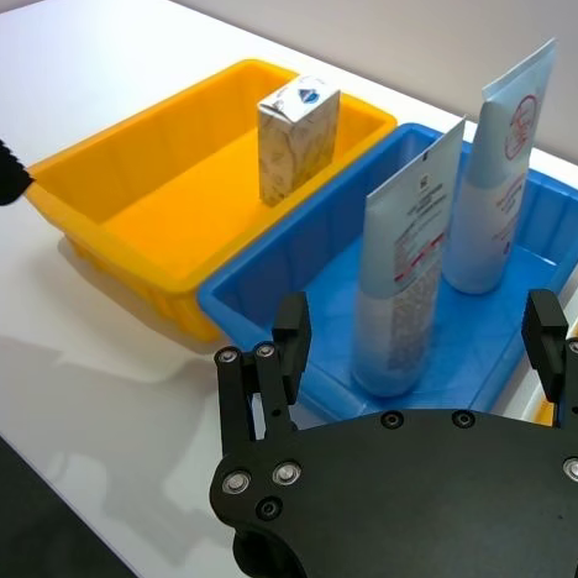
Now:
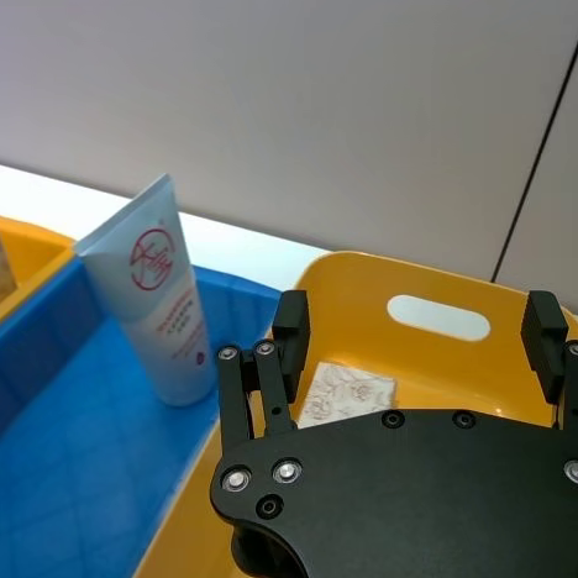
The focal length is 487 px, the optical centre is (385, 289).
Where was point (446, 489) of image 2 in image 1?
on the gripper
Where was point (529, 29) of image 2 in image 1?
out of view
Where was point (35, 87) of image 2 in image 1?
out of view
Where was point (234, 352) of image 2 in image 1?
on the gripper
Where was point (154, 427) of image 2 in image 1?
[442, 309]
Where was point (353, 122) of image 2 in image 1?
out of view
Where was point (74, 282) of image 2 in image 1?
[389, 159]
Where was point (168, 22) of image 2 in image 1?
out of view
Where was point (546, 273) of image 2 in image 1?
out of view
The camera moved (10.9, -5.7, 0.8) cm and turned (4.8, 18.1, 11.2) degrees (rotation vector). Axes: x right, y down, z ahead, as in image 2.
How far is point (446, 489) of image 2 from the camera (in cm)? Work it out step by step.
Match in image 1: it moves with the camera, so can't triangulate
Depth by eye ~ 10.5 cm
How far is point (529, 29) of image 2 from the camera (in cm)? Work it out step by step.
Match in image 1: out of view, so can't triangulate
Depth by eye ~ 33.4 cm
